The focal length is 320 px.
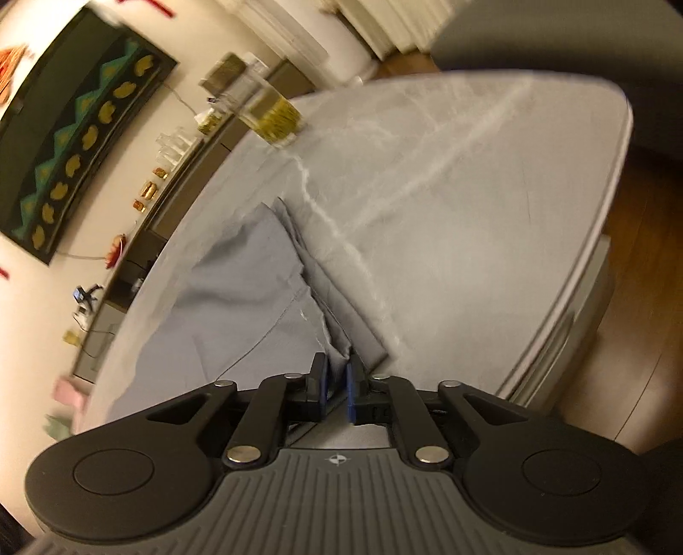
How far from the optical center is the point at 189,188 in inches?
57.59

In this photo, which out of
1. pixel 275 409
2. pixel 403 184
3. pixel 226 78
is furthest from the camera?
pixel 226 78

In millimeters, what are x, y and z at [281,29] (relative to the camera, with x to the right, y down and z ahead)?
(-314, -1386, 1274)

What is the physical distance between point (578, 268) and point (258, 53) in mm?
2172

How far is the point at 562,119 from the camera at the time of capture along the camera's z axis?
0.498 ft

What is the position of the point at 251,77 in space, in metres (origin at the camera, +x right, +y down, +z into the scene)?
(-0.122, -0.287, 0.354)

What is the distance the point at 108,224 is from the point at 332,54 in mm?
1673

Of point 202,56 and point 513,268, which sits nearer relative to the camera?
point 513,268

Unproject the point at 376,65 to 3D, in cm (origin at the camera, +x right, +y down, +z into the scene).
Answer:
(21.5, -134.2, 158.1)

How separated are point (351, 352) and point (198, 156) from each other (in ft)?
5.438

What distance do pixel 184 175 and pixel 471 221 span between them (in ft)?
5.445

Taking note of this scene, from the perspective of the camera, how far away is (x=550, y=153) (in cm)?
15.0

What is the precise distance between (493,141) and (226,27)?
208.1cm

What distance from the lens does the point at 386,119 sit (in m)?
0.283

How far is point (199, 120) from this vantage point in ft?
5.095

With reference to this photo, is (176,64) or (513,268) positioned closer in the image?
(513,268)

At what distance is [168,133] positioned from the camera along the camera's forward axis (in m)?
1.554

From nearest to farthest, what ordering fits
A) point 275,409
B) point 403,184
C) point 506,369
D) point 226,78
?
1. point 275,409
2. point 506,369
3. point 403,184
4. point 226,78

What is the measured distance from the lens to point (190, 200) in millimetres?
1487

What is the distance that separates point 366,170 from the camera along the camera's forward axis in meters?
0.262

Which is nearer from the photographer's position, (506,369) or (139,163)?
(506,369)

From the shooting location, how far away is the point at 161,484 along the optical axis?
0.146 ft

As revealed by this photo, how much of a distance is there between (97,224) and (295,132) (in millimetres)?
1841
